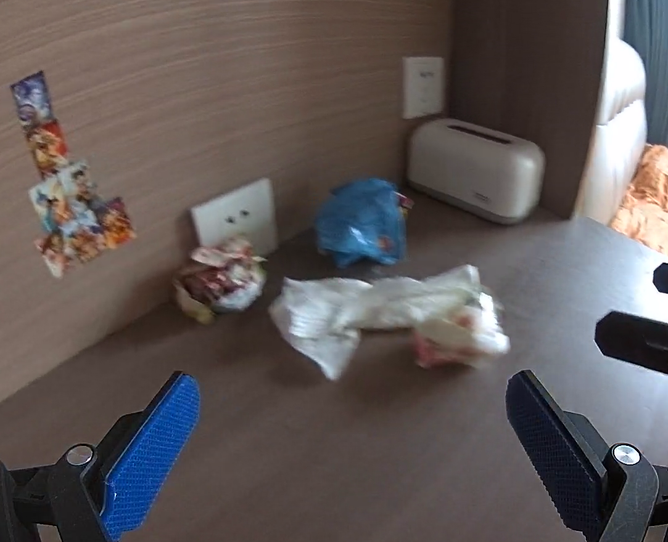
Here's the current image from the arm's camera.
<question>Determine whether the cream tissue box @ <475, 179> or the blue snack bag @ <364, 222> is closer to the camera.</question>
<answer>The blue snack bag.</answer>
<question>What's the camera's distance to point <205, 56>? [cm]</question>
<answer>26.6 centimeters.</answer>
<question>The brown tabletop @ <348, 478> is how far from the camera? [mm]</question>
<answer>211 millimeters.</answer>
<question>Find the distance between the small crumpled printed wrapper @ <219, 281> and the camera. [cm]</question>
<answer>30.6 centimeters.</answer>
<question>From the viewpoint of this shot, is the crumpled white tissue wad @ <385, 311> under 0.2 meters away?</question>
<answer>No.</answer>
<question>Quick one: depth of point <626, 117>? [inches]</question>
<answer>35.7 inches.</answer>
